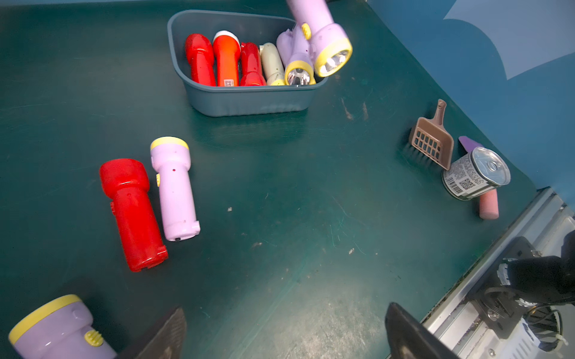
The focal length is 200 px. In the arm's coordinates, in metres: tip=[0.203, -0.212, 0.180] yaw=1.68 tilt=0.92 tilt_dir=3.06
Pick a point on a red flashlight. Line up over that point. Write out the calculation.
Red flashlight: at (130, 214)
Going straight down, the gripper lands at: (251, 290)
Gap right in the picture ≈ -0.136 m
Gap up in the picture ≈ 0.070 m
Picture right, in the arm's axes = (cos(yaw), sin(yaw)) = (cos(1.68), sin(1.68)) = (-0.109, 0.994)
Picture up, in the arm's axes = (-sin(yaw), cos(yaw)) = (-0.994, -0.109)
Move = gap right × picture right + gap up × picture up = -0.136 × (-0.109, 0.994) + 0.070 × (-0.994, -0.109) = (-0.055, -0.143) m
New position = tip + move = (0.203, -0.212) + (-0.055, -0.143) = (0.148, -0.355) m
Distance to move = √((-0.055)² + (-0.143)²) = 0.153 m
Lined up before the move (within 0.02 m)? 0.153 ≥ 0.02, so no
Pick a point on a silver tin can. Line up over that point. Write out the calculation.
Silver tin can: at (476, 177)
Going straight down, the gripper lands at: (251, 290)
Gap right in the picture ≈ 0.360 m
Gap up in the picture ≈ 0.158 m
Picture right, in the arm's axes = (cos(yaw), sin(yaw)) = (cos(1.68), sin(1.68)) = (-0.109, 0.994)
Picture up, in the arm's axes = (-sin(yaw), cos(yaw)) = (-0.994, -0.109)
Move = gap right × picture right + gap up × picture up = 0.360 × (-0.109, 0.994) + 0.158 × (-0.994, -0.109) = (-0.196, 0.341) m
New position = tip + move = (0.203, -0.212) + (-0.196, 0.341) = (0.007, 0.129) m
Distance to move = √((-0.196)² + 0.341²) = 0.393 m
Lined up before the move (within 0.02 m)? 0.393 ≥ 0.02, so no
